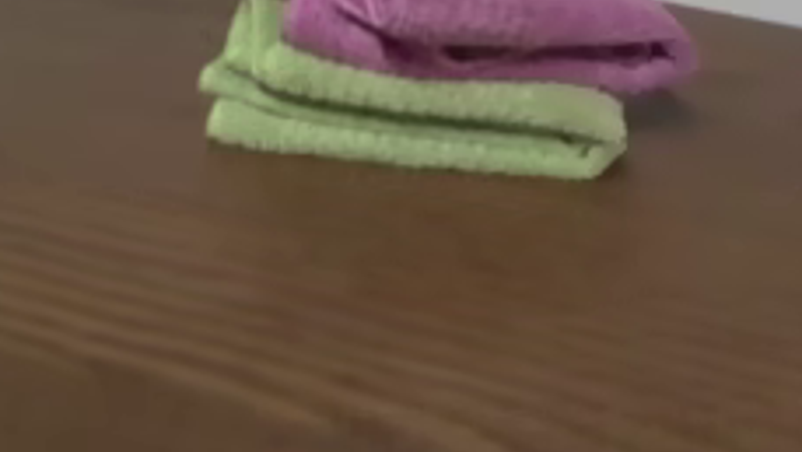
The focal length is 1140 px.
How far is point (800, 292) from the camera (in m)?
0.414
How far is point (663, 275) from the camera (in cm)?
41.2
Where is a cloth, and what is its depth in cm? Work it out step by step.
Pixel: (313, 106)
Edge pixels: (216, 60), (600, 171)
Apparent size = sqrt((600 - 216)^2 + (171 - 60)^2) = 400 px
Actual size ≈ 15.5 cm
Distance from the camera = focal length * actual size / apparent size = 1140 * 15.5 / 400 = 44.2 cm
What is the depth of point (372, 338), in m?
0.363
